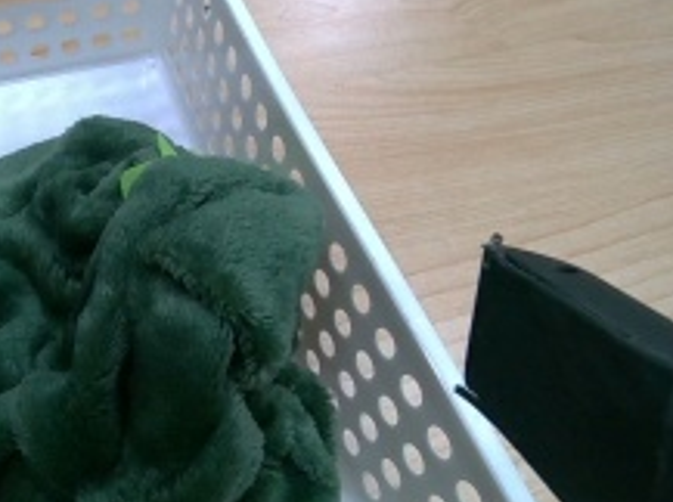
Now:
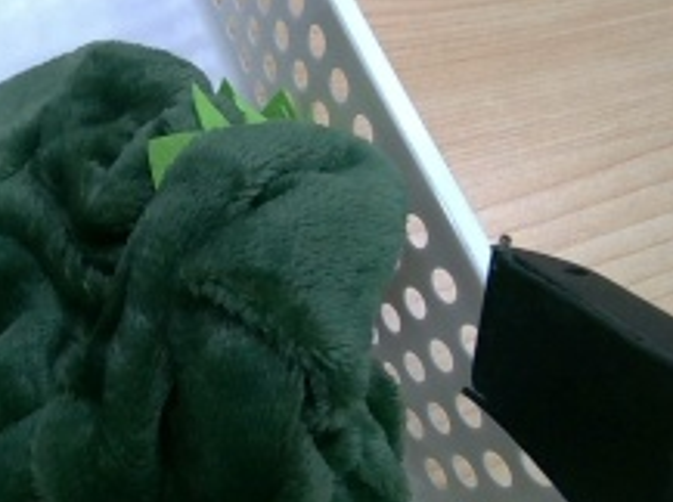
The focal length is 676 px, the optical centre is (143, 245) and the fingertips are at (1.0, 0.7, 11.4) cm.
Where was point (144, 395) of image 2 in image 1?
[106, 348]
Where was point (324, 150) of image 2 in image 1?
[258, 182]
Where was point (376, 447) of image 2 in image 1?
[306, 433]
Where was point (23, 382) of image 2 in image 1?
[8, 364]
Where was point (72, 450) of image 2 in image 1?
[46, 395]
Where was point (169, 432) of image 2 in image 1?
[125, 391]
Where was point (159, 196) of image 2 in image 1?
[126, 202]
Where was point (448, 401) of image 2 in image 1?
[373, 407]
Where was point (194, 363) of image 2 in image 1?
[146, 318]
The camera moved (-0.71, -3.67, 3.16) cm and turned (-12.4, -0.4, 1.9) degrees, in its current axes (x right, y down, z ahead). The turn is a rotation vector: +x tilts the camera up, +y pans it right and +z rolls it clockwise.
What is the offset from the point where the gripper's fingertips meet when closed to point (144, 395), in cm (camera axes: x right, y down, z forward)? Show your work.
Same point in image 1: (106, 348)
Lens distortion: small
Corrected for the turn = (106, 348) rotated by (12.4, 0.4, -1.9) degrees = (112, 202)
Parallax in y = 202 − 395 = -193 px
Pixels from centre = 202 − 245 = -43 px
Depth = (focal length × move down − pixels from centre × move ahead) ÷ parallax = (676 × (-3.67) − (-43) × 3.16) ÷ (-193) = (-2480.92 − (-135.88)) ÷ (-193) = -2345.04 ÷ (-193) = 12.2 cm
Right of the camera = (x − centre x) × depth ÷ focal length = (144 − 143) × 12.2 ÷ 676 = 0.0 cm
Down from the camera = (y − centre y) × depth ÷ focal length = (395 − 245) × 12.2 ÷ 676 = 2.7 cm
Offset = (right, down, depth) − fingertips = (0.0, 2.7, 12.2) − (1.0, 0.7, 11.4) = (-1.0, 2.0, 0.8) cm
Would closing now pinch that exact spot? no
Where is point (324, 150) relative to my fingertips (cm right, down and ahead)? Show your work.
Same point in image 1: (258, 182)
Lens distortion: small
Corrected for the turn = (258, 182) rotated by (12.4, 0.4, -1.9) degrees = (264, 25)
Parallax in y = 25 − 150 = -125 px
Pixels from centre = 25 − 245 = -220 px
Depth = (focal length × move down − pixels from centre × move ahead) ÷ parallax = (676 × (-3.67) − (-220) × 3.16) ÷ (-125) = (-2480.92 − (-695.2)) ÷ (-125) = -1785.72 ÷ (-125) = 14.3 cm
Right of the camera = (x − centre x) × depth ÷ focal length = (324 − 143) × 14.3 ÷ 676 = 3.8 cm
Down from the camera = (y − centre y) × depth ÷ focal length = (150 − 245) × 14.3 ÷ 676 = -2.0 cm
Offset = (right, down, depth) − fingertips = (3.8, -2.0, 14.3) − (1.0, 0.7, 11.4) = (2.8, -2.7, 2.9) cm
Would closing now pinch that exact spot? no
